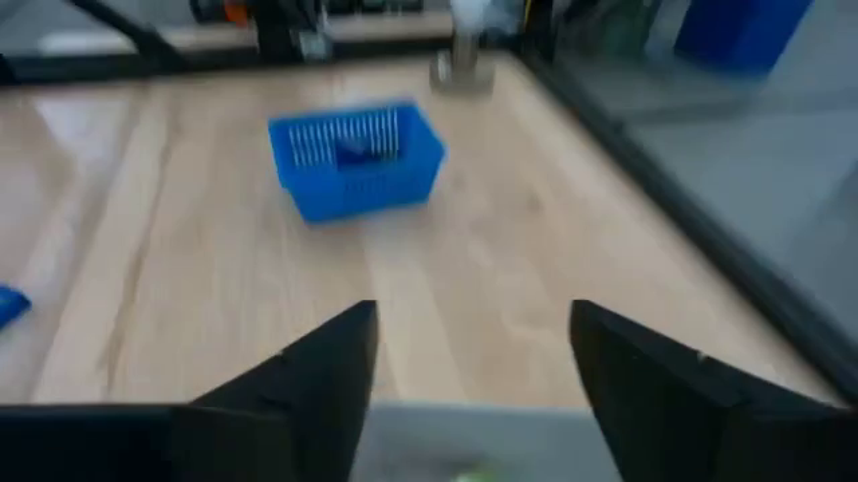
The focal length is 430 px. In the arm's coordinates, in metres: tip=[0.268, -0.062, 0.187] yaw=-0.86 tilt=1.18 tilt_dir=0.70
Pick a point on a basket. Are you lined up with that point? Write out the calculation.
Basket: at (343, 180)
Where the gripper would land, going straight down: below the picture
Gap right in the picture ≈ -0.087 m
Gap up in the picture ≈ 0.253 m
Picture right, in the arm's axes = (cos(yaw), sin(yaw)) = (cos(-0.86), sin(-0.86)) = (0.652, -0.758)
Picture up, in the arm's axes = (-sin(yaw), cos(yaw)) = (0.758, 0.652)
Move = gap right * picture right + gap up * picture up = -0.087 * (0.652, -0.758) + 0.253 * (0.758, 0.652) = (0.135, 0.231) m
Target = tip + move = (0.268, -0.062) + (0.135, 0.231) = (0.403, 0.169) m
Length of the move = sqrt(0.135^2 + 0.231^2) = 0.268 m
Lined up (within 0.02 m)? 0.268 >= 0.02, so no
